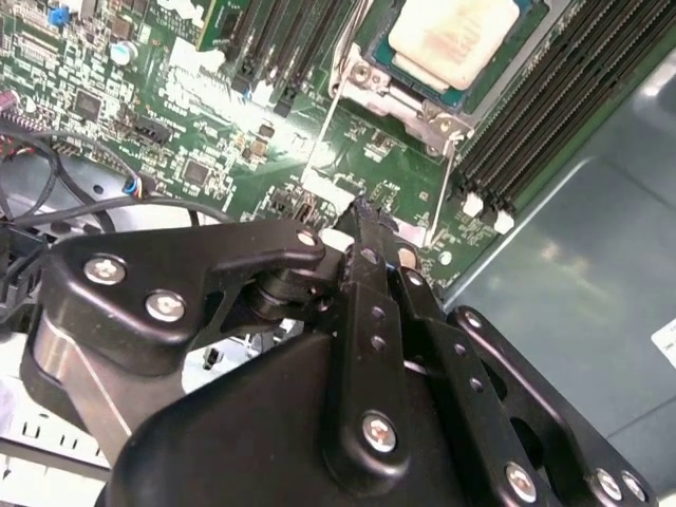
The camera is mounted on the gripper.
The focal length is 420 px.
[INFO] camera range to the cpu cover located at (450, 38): 17.4 cm
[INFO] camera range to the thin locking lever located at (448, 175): 21.8 cm
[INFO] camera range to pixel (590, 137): 20.5 cm
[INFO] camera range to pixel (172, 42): 18.5 cm
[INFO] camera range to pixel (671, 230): 15.1 cm
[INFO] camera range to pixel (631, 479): 8.6 cm
